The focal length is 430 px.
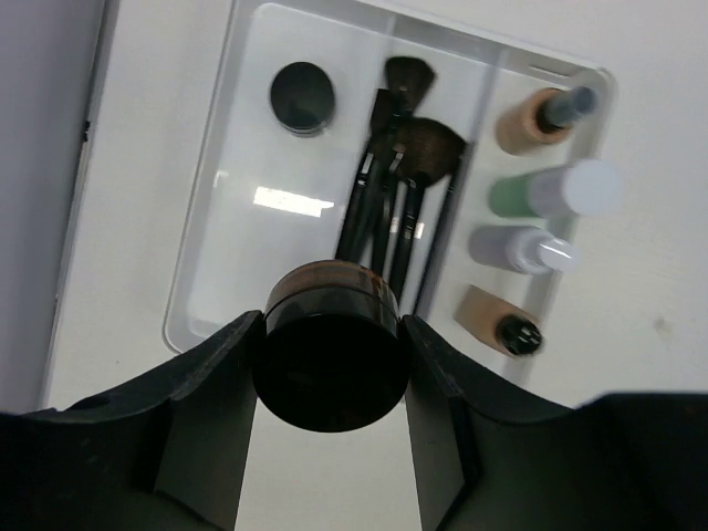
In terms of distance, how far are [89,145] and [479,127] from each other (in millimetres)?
308

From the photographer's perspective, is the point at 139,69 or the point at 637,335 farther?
the point at 637,335

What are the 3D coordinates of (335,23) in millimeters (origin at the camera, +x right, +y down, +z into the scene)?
(-11, -190, 326)

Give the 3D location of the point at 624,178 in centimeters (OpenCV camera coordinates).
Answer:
(22.4, -7.7, 34.8)

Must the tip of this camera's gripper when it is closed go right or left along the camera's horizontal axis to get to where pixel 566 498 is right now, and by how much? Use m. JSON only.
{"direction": "right", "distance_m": 0.028}

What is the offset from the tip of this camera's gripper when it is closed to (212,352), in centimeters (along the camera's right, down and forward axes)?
(-2.8, 0.2, -4.5)

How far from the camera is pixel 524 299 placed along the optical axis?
357 millimetres

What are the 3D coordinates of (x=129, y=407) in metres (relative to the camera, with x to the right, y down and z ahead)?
(-0.035, 0.022, 0.069)

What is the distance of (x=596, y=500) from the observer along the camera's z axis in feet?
0.130

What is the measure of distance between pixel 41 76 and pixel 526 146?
36.0cm

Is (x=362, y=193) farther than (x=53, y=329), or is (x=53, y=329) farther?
(x=53, y=329)

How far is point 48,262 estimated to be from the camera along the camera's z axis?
353 mm

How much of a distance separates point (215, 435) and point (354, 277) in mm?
60

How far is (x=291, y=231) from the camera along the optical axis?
0.343 metres

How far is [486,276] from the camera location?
35.2cm

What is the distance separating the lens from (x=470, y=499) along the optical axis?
7.0cm

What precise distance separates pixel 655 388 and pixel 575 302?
0.107 metres

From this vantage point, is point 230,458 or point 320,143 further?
point 320,143

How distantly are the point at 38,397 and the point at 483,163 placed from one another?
42.0 cm

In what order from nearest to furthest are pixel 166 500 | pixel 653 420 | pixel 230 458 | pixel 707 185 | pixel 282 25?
pixel 653 420 < pixel 166 500 < pixel 230 458 < pixel 282 25 < pixel 707 185

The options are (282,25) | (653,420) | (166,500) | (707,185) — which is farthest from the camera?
(707,185)

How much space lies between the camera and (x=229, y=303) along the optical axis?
13.71 inches

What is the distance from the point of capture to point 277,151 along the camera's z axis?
335 mm

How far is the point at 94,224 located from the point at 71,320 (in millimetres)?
82

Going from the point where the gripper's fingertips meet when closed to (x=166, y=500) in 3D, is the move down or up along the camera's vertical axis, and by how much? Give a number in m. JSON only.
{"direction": "down", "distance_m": 0.022}

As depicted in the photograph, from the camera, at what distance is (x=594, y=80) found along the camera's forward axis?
13.25 inches

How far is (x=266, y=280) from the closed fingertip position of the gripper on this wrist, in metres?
0.207
